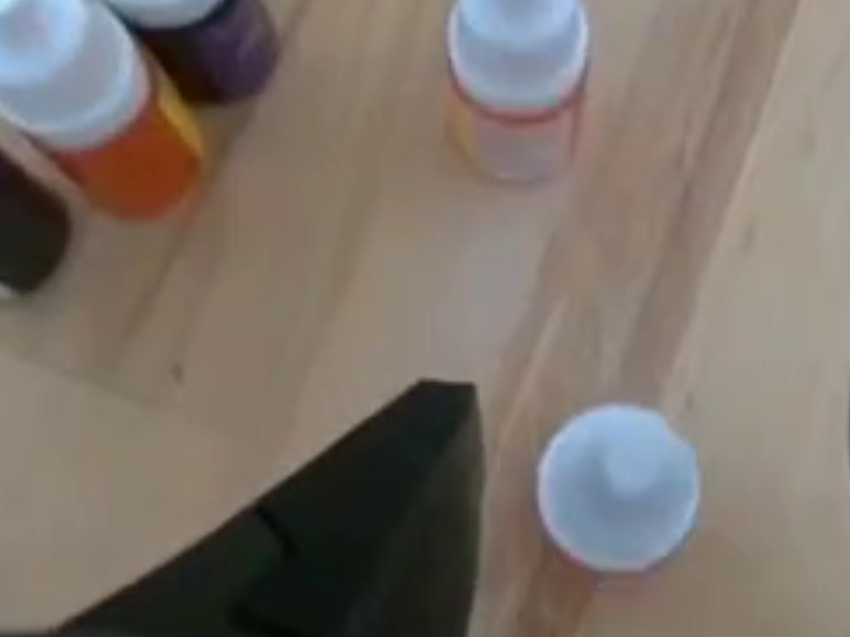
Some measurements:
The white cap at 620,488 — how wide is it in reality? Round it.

About 2 cm

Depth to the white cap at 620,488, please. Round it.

About 13 cm

